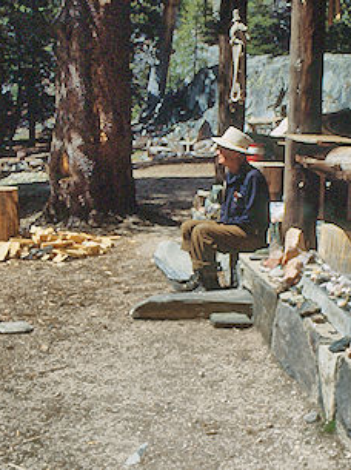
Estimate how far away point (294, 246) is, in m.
5.633
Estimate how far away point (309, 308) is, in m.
4.605
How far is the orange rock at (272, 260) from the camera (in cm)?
580.5
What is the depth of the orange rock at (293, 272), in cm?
523.0
